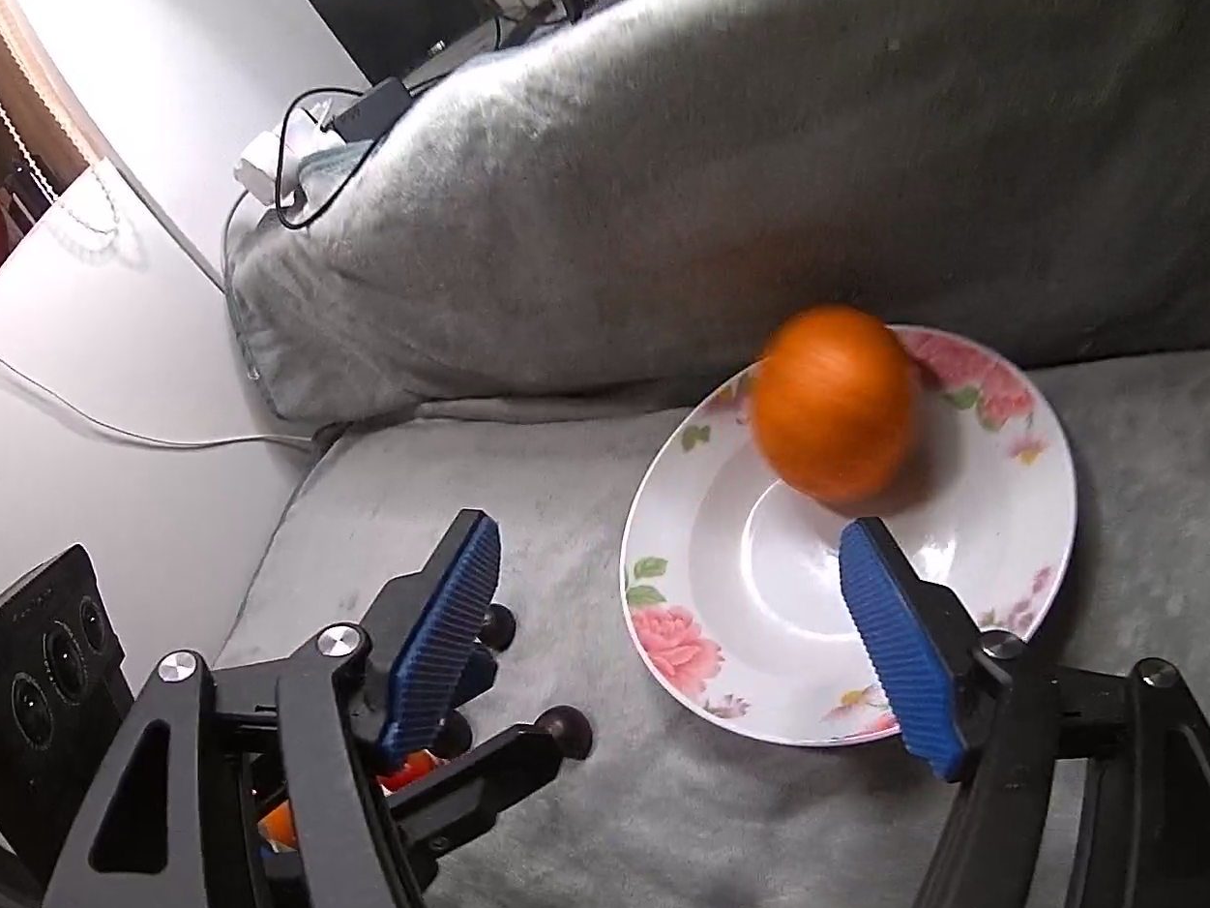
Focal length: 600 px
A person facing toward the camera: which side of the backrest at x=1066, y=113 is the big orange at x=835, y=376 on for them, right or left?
right
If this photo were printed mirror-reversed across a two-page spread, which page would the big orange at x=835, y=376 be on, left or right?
left
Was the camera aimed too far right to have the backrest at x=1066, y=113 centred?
no
